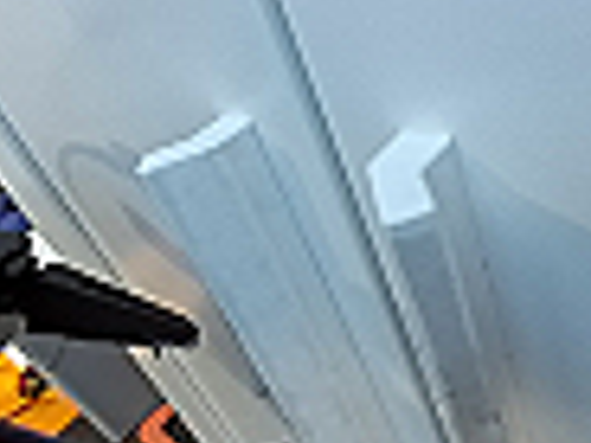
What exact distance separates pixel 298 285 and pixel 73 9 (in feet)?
0.402

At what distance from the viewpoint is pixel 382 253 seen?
0.161 metres

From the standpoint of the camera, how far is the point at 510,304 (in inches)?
5.29

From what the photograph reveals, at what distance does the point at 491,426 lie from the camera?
12.8cm

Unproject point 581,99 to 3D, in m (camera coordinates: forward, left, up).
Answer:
(0.089, -0.049, 0.021)

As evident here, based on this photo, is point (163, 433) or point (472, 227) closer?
point (472, 227)

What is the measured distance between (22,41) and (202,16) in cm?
14.2

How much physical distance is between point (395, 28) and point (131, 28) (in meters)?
0.104

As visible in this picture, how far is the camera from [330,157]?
0.150 metres

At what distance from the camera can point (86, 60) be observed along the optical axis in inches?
8.76

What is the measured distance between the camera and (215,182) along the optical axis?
0.165 m

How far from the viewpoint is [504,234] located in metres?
0.121

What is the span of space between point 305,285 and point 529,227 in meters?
0.088

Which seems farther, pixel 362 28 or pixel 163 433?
pixel 163 433

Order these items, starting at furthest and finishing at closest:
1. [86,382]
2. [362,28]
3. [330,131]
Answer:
[86,382] > [330,131] > [362,28]

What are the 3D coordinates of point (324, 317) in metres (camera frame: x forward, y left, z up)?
(0.194, -0.010, -0.033)

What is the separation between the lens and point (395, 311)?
0.176 meters

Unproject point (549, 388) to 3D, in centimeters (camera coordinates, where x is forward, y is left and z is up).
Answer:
(14.4, -6.8, -4.5)

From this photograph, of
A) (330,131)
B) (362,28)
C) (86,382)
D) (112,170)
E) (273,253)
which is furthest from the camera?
(86,382)

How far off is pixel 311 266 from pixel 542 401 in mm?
81

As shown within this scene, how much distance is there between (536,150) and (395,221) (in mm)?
31

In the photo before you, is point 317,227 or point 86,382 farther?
point 86,382

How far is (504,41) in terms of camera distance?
3.66 inches
